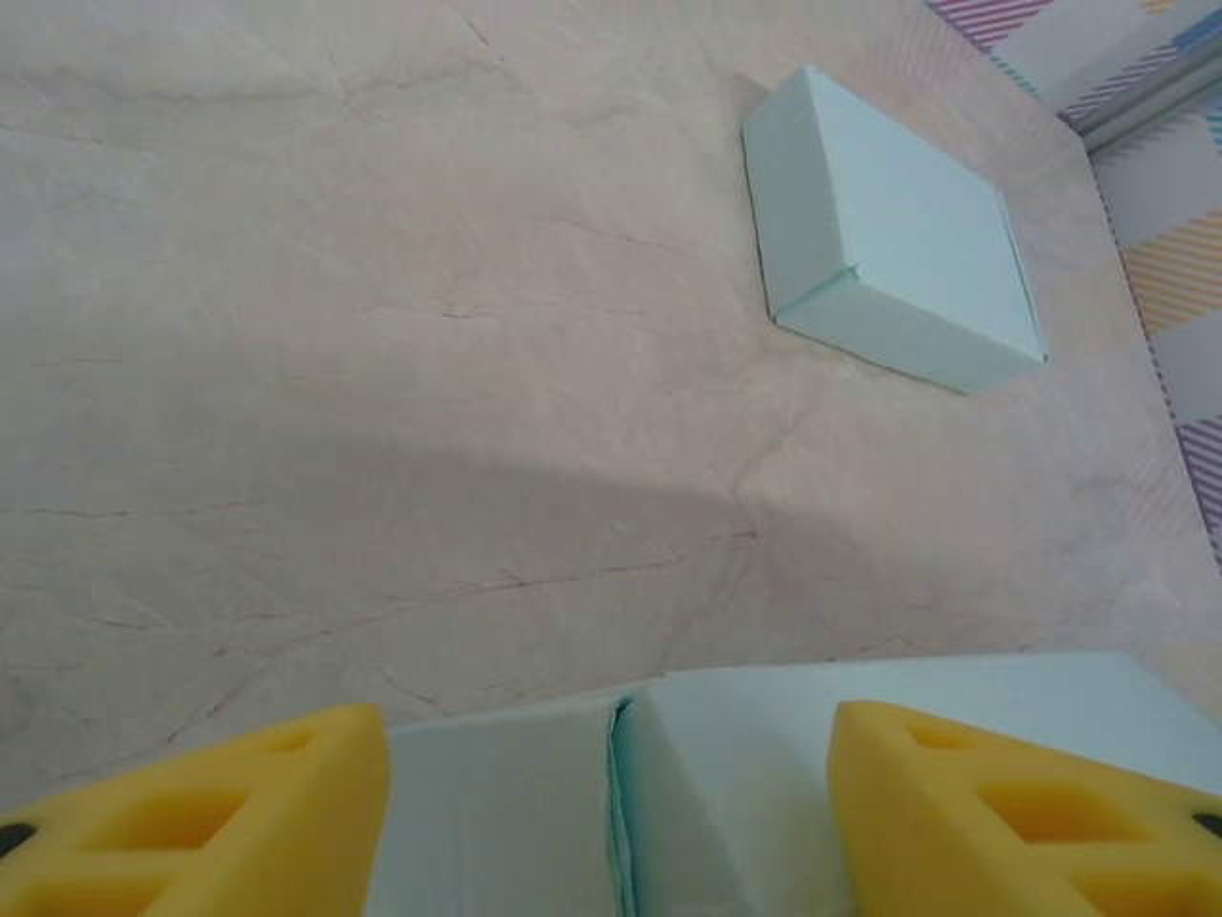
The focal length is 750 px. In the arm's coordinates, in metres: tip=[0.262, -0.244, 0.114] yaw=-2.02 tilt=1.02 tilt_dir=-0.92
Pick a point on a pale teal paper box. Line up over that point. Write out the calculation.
Pale teal paper box: at (888, 253)
Where the gripper would land: (338, 763)
Gap right in the picture: about 0.178 m
Gap up in the picture: about 0.190 m
Picture right, in the arm's axes = (cos(yaw), sin(yaw)) = (cos(-2.02), sin(-2.02)) = (-0.434, -0.901)
Picture up, in the arm's axes = (-sin(yaw), cos(yaw)) = (0.901, -0.434)
Move = gap right * picture right + gap up * picture up = 0.178 * (-0.434, -0.901) + 0.190 * (0.901, -0.434) = (0.094, -0.243) m
New position = tip + move = (0.262, -0.244) + (0.094, -0.243) = (0.356, -0.487) m
Distance to move = sqrt(0.094^2 + (-0.243)^2) = 0.261 m
Lined up before moving (within 0.02 m)? 0.261 >= 0.02, so no
